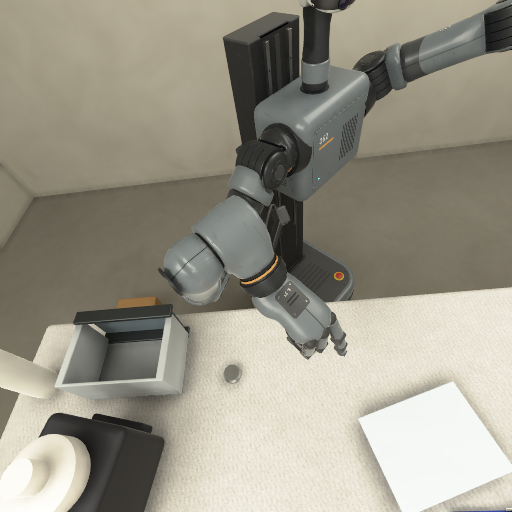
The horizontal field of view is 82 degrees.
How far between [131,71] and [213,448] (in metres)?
2.025

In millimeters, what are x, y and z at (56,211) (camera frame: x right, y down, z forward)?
(-1621, -362, 2392)

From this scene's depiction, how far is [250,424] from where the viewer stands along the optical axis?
2.155 ft

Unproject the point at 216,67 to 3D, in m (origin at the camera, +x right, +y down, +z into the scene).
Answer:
(-0.239, -1.139, 1.778)

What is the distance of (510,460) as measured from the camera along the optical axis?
0.567 metres

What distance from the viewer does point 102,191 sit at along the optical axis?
2.475 m

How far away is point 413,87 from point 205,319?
2.029 metres

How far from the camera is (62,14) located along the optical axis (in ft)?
5.105

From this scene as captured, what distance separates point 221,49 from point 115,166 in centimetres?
120.0

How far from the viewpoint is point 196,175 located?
240.9 cm

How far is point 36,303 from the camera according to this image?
186.5 cm

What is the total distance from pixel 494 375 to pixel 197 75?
6.579ft

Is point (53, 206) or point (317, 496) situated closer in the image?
point (317, 496)

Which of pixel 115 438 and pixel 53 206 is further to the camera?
pixel 53 206

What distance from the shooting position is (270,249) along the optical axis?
0.363 m

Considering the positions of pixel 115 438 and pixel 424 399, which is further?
pixel 424 399

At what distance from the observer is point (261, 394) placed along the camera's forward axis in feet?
2.266

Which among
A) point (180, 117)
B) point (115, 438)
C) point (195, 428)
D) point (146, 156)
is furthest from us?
point (146, 156)

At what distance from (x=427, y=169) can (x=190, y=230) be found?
1.775 m

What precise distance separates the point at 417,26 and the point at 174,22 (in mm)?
1344

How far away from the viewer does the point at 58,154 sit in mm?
2219

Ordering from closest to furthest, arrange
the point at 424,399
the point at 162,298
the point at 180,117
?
the point at 424,399, the point at 162,298, the point at 180,117

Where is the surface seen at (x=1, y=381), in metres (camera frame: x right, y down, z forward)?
(-0.535, 0.264, 0.619)
